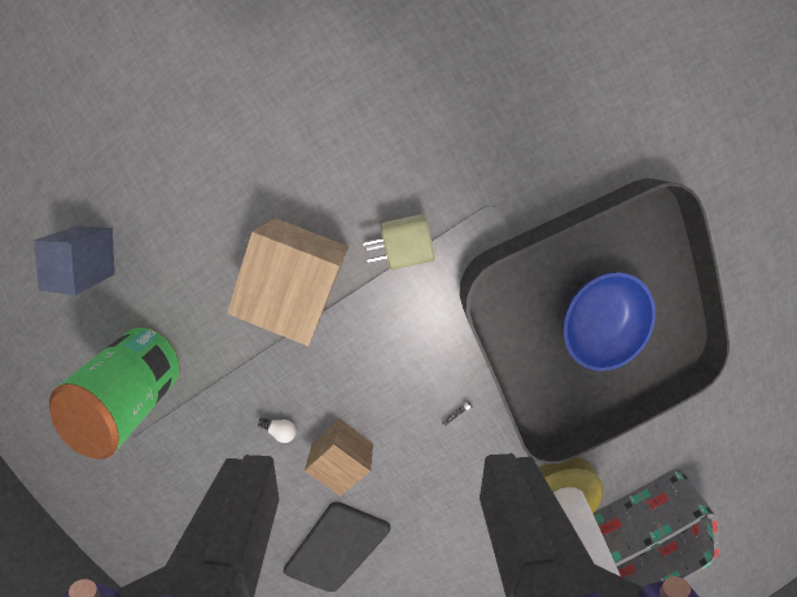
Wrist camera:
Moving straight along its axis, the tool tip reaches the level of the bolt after 0.275 metres.
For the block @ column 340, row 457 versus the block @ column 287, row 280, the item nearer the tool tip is the block @ column 287, row 280.
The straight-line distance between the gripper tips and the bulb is 0.327 metres.
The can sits 0.301 metres from the camera.
